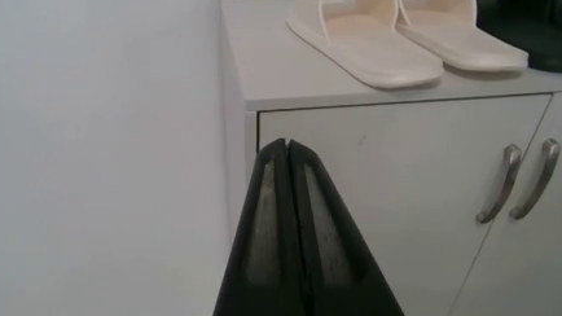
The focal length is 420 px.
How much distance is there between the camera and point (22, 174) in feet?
1.798

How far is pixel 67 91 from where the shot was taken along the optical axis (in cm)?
50.4

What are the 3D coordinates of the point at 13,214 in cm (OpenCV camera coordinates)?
(-38.7, 8.1, 57.8)

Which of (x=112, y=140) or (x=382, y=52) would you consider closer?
(x=382, y=52)

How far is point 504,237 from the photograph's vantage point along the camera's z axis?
0.416 metres

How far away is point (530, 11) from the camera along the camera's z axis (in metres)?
0.398

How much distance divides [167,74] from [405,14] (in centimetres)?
29.3

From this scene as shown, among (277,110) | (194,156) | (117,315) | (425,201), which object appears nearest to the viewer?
(277,110)

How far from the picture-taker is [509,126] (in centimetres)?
33.5

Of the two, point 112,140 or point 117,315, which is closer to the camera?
point 112,140

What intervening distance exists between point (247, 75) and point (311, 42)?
7.6cm

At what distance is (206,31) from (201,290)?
1.507 feet

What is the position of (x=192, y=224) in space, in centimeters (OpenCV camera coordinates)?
(-14.0, 10.4, 65.0)

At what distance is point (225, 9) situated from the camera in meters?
0.446

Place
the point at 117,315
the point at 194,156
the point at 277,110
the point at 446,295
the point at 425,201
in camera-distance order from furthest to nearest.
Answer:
the point at 117,315
the point at 194,156
the point at 446,295
the point at 425,201
the point at 277,110

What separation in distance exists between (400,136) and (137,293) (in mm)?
579

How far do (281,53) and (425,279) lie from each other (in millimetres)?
268

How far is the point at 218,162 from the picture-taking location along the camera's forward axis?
0.596 m

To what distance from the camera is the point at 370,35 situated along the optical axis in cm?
33.2

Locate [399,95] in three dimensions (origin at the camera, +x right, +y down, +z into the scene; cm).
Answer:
(8.0, -4.3, 29.5)

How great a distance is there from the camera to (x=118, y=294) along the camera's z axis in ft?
2.312

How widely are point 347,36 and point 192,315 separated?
629 millimetres

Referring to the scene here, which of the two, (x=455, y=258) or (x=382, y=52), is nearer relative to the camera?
(x=382, y=52)
